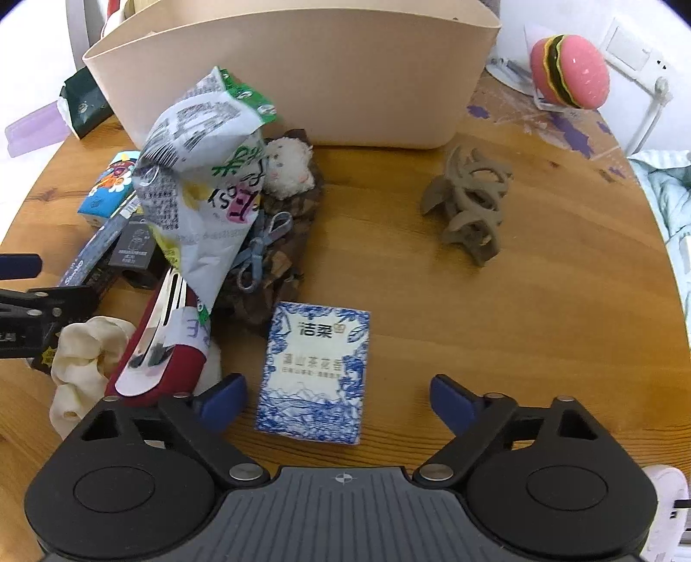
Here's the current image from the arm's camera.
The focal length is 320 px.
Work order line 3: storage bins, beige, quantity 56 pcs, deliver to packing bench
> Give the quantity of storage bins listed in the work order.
56 pcs
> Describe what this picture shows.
A robot gripper is over a wooden table with a pile of small items on the left, a brown claw-like hair clip on the right and a large beige container at the back.
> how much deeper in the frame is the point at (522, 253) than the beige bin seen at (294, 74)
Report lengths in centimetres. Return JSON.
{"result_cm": 4.8}
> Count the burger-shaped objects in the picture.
Just one
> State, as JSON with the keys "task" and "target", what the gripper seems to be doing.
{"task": "positioning open jaws, apparently to pick up an item", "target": "blue-and-white patterned pack"}
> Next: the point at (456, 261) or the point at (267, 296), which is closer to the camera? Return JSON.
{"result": "point at (267, 296)"}
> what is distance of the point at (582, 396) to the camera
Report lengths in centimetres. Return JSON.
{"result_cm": 15.5}
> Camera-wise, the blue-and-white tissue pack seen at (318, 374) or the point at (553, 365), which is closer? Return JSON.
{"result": "blue-and-white tissue pack seen at (318, 374)"}
